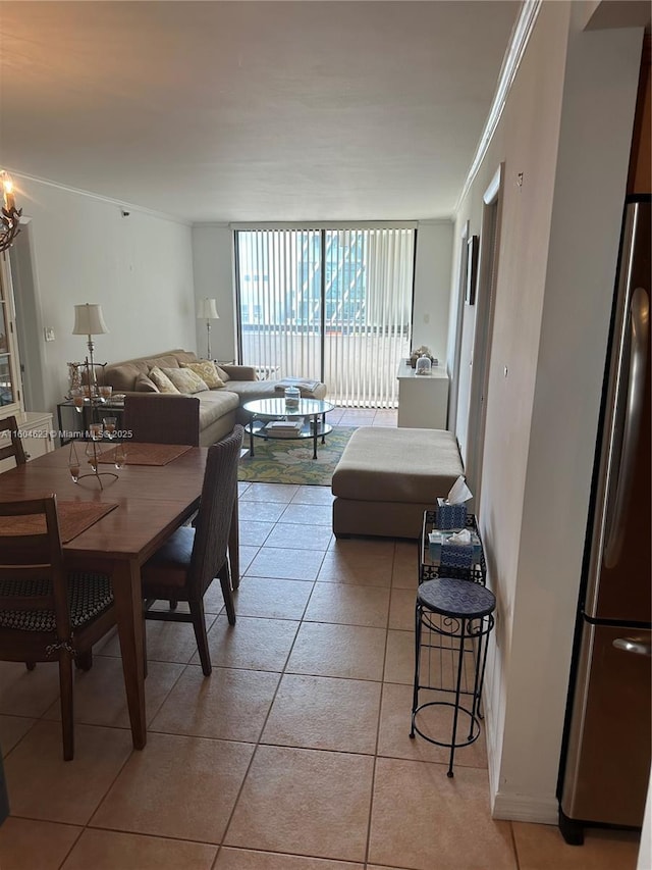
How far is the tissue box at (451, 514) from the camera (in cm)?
265.6
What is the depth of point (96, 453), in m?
2.726
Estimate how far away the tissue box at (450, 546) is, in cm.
238.9
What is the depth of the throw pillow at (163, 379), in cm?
618.4
